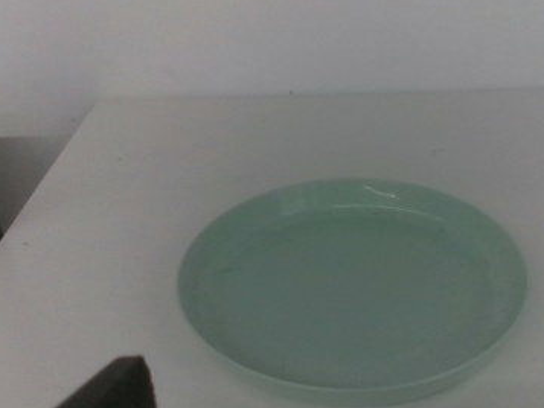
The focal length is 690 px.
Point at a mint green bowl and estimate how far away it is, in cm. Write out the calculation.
Pixel: (354, 280)
Edge pixels: (179, 292), (524, 292)
Size in the image = 524 - 179 = 345 px
True size ≈ 18.3 cm
Depth = focal length * true size / size in the image = 690 * 18.3 / 345 = 36.6 cm
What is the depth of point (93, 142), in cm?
56.4
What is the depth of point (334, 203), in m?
0.454
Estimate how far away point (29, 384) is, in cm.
32.7
